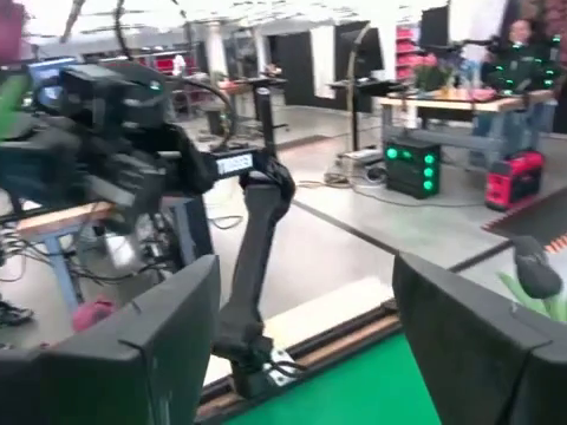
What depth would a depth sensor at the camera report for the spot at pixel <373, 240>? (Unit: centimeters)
Approximately 304 centimeters.
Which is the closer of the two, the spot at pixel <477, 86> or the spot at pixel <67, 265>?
The nearer one is the spot at pixel <67, 265>.
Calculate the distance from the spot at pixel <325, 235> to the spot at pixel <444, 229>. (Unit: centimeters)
Roughly 94 centimeters.
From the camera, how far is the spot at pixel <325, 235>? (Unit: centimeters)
About 321 centimeters from the camera.
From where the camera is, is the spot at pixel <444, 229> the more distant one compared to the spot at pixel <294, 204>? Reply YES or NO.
NO.
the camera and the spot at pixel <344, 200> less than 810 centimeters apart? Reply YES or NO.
YES.
